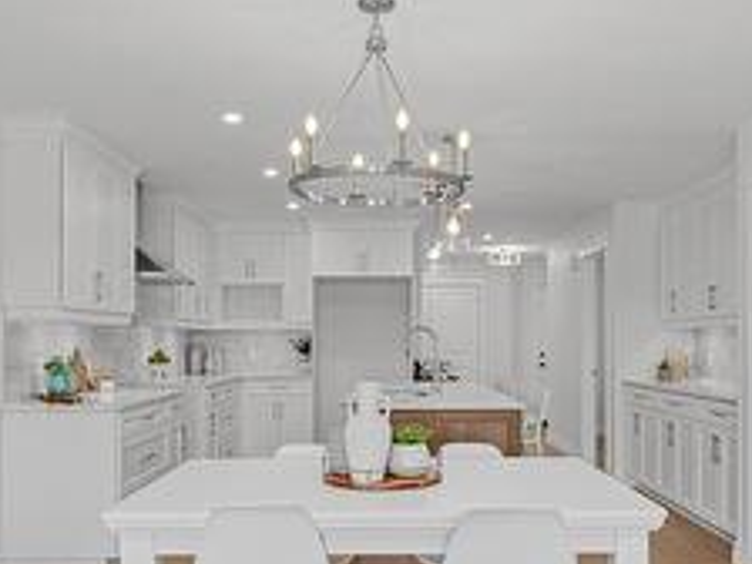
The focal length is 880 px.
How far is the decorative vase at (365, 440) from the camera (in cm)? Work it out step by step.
Edge pixels: (368, 382), (368, 485)
Physical size ≈ 35.4 cm
Size in the image = 485 − 382 = 103 px
Distance from the camera = focal length × physical size ÷ size in the image = 880 × 35.4 ÷ 103 = 302.4 cm
